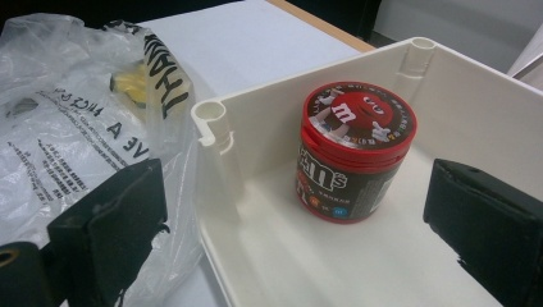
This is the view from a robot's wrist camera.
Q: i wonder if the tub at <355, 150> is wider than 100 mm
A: No
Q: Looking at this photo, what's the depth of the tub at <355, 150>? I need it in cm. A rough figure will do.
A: Approx. 14 cm
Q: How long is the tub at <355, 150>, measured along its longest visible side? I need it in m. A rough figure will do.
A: Approx. 0.09 m
